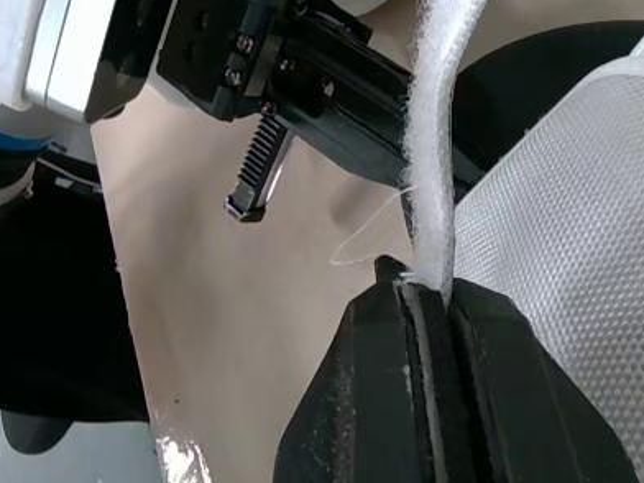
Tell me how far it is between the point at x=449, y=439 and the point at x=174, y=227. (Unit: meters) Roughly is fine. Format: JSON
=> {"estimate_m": 0.28}
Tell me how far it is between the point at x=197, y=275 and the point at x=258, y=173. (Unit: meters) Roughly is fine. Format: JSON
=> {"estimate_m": 0.09}
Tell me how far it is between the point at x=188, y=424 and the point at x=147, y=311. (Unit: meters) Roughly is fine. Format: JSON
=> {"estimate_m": 0.07}
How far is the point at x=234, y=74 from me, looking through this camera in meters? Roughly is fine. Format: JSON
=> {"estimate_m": 0.18}
